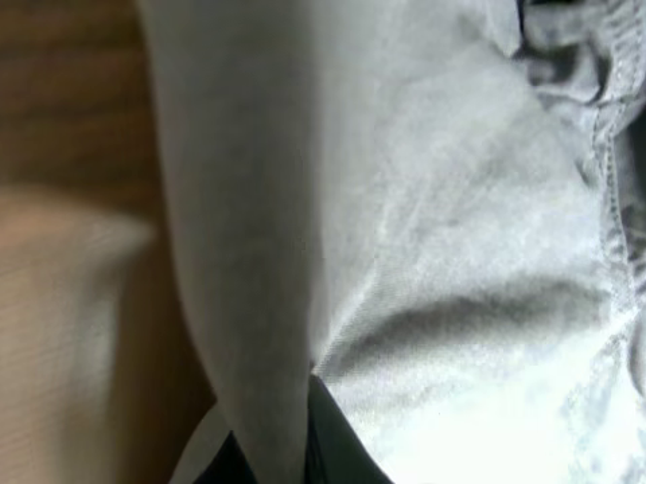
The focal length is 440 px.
(1) depth of the spot at pixel (20,151)
Options: 5.0 centimetres | 10.0 centimetres | 1.2 centimetres | 2.5 centimetres
Solution: 10.0 centimetres
(2) How far would I have to move to get from the spot at pixel (403,147) to the spot at pixel (549,100) in a straight line?
Options: 4.0 centimetres | 2.0 centimetres | 2.8 centimetres | 5.8 centimetres
Solution: 5.8 centimetres
(3) Seen from the camera, which is farther off, the spot at pixel (403,147) or the spot at pixel (202,34)?
Options: the spot at pixel (403,147) | the spot at pixel (202,34)
Solution: the spot at pixel (403,147)
(4) Tell me the distance from the camera to the spot at pixel (179,304).
Options: 6.4 centimetres | 13.1 centimetres
Solution: 13.1 centimetres
(5) Find out if the spot at pixel (408,274) is farther than 10 centimetres from the camera
Options: Yes | No
Solution: Yes
(6) Quick one: depth of the spot at pixel (549,100)?
Options: 10.7 centimetres | 5.0 centimetres | 15.5 centimetres | 7.3 centimetres
Solution: 15.5 centimetres
(7) What is the depth value of the spot at pixel (440,440)?
Options: 19.1 centimetres | 30.3 centimetres
Solution: 19.1 centimetres
